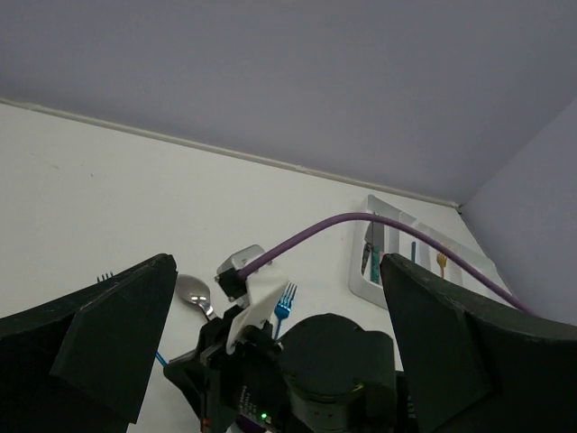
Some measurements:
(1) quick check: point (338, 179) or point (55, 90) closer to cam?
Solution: point (55, 90)
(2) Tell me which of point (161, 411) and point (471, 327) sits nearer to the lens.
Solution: point (471, 327)
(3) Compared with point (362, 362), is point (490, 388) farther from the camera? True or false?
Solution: False
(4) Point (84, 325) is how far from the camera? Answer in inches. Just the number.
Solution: 3
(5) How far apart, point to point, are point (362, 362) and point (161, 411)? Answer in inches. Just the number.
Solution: 11
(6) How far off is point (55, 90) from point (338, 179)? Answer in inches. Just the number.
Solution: 24
